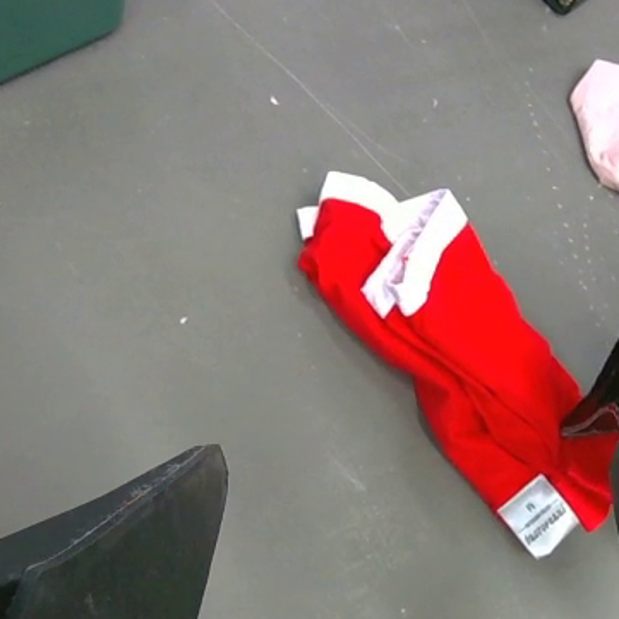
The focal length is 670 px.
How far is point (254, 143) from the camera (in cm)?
39.8
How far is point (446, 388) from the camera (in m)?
0.364
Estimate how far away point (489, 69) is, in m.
0.491
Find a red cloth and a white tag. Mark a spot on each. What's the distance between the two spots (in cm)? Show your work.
Red cloth: pixel (494, 390), depth ≈ 37.3 cm
White tag: pixel (540, 518), depth ≈ 36.5 cm
Offset across the image ≈ 7.4 cm
Depth offset = 37.3 - 36.5 = 0.8 cm
Straight-line distance = √(offset across the image² + depth offset²) = √(7.4² + 0.8²) = 7.4 cm
